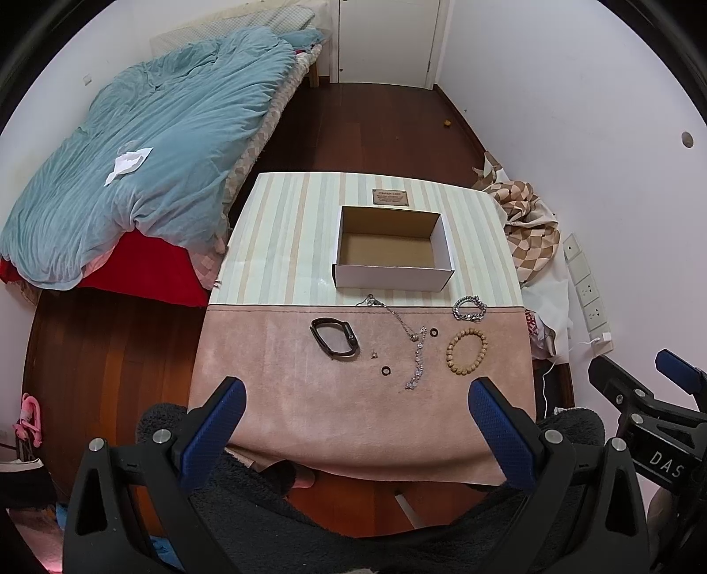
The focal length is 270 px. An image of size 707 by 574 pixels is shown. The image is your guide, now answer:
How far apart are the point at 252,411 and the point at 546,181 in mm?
1243

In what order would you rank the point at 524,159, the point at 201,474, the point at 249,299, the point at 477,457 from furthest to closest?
the point at 524,159 → the point at 249,299 → the point at 477,457 → the point at 201,474

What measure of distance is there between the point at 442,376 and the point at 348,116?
1.768 meters

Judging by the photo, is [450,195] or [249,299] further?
[450,195]

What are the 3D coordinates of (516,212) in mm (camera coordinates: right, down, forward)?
(583, -318, 822)

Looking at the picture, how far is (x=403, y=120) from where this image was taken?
1.533m

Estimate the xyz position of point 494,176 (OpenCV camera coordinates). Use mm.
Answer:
(588, -522, 955)

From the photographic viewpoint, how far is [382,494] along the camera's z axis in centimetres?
64.8

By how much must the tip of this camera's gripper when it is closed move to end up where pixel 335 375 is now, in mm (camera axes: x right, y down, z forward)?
(-29, 75, 254)

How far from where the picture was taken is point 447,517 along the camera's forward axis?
1.999ft

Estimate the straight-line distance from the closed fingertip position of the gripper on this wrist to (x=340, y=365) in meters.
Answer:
0.269

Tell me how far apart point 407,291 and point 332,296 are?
125 mm

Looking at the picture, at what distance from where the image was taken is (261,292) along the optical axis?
0.438 m

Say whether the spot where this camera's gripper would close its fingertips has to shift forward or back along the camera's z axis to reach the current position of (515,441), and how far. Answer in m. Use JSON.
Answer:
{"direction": "back", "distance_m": 0.062}

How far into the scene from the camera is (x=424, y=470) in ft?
1.148

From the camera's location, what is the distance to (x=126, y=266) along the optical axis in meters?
0.550

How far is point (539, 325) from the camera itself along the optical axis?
0.708 m

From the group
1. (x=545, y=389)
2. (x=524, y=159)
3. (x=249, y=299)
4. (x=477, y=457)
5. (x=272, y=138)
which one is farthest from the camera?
(x=272, y=138)

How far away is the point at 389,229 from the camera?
19.02 inches

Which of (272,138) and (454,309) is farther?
(272,138)

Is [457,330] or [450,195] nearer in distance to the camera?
[457,330]

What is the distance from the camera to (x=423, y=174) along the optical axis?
1.264 metres

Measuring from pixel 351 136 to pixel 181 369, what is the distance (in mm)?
1480

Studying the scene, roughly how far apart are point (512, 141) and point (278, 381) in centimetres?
143.3

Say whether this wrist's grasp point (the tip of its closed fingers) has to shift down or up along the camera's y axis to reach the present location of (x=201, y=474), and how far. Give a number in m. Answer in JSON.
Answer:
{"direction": "down", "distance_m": 0.023}

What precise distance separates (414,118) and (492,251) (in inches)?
62.76

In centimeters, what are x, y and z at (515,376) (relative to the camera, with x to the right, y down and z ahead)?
(27.0, 13.0, 38.7)
